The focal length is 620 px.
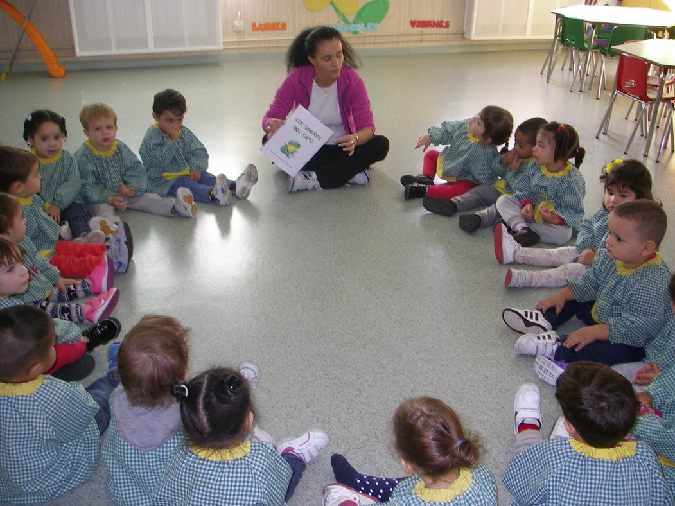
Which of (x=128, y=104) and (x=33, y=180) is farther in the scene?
(x=128, y=104)

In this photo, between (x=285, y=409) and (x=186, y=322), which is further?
(x=186, y=322)

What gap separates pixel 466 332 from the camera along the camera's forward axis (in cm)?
245

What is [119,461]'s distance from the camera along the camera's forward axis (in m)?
1.67

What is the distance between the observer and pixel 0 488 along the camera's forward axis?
170cm

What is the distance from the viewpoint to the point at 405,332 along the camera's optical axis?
2445mm

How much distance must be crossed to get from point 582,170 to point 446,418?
10.2 feet

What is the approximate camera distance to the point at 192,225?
327cm

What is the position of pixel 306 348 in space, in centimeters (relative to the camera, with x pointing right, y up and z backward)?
(-12, -36, -235)

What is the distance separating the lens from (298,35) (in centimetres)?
362

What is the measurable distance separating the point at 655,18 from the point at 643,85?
1842 mm

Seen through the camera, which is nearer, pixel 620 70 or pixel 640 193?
pixel 640 193

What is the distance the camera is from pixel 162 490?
1.49 metres

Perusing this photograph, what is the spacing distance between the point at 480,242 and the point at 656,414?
1464 millimetres

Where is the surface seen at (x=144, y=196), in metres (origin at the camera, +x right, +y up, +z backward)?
(-1.04, 0.31, -3.37)

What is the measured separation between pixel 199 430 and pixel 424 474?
0.50 metres

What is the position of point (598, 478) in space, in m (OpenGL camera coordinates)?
(0.58, -0.50, -1.39)

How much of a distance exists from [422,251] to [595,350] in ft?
3.36

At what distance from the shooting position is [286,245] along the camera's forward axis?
10.2 feet

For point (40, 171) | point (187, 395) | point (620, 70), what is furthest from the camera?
point (620, 70)

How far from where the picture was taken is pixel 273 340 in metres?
2.39

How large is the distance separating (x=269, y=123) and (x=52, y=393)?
7.70 feet

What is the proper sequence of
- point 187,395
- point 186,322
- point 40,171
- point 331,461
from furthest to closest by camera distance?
point 40,171 > point 186,322 > point 331,461 > point 187,395
